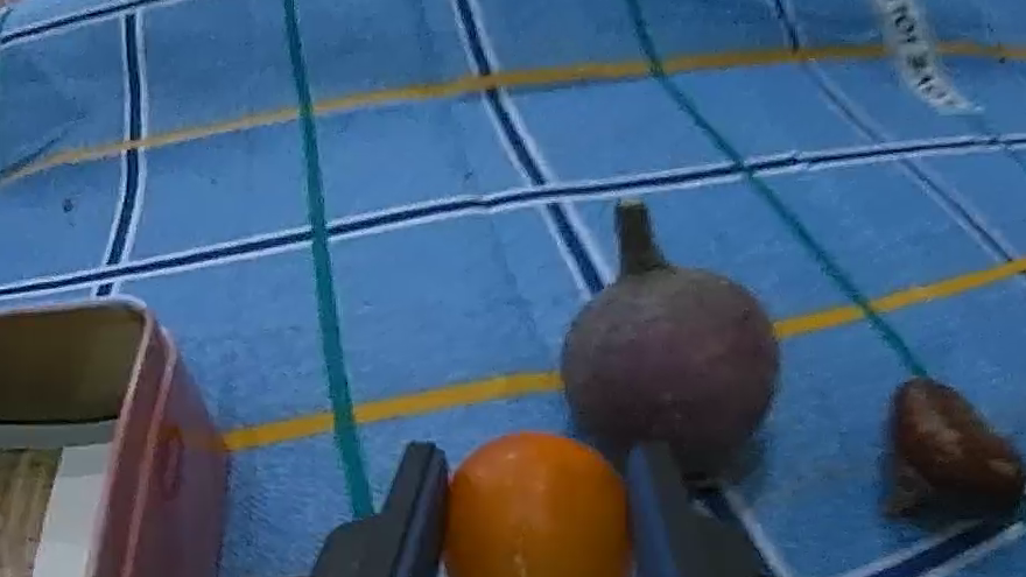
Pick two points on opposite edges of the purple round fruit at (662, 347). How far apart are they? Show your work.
Physical size ≈ 4.6 cm
Edge pixels: (577, 313), (774, 392)
Apparent size = √((774 - 577)² + (392 - 313)²) = 212 px
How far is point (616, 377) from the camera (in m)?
0.143
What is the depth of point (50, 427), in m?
0.163
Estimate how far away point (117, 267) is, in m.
0.218
